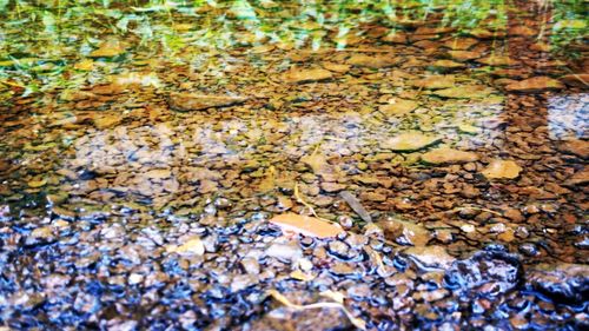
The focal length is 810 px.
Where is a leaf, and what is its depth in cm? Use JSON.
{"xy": [318, 305], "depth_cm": 88.0}
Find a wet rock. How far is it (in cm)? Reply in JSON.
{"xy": [485, 273], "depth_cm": 92.1}
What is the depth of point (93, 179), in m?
1.108
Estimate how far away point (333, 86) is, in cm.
140.0
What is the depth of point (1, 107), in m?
1.316
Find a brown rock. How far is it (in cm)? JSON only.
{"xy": [202, 101], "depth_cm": 134.2}
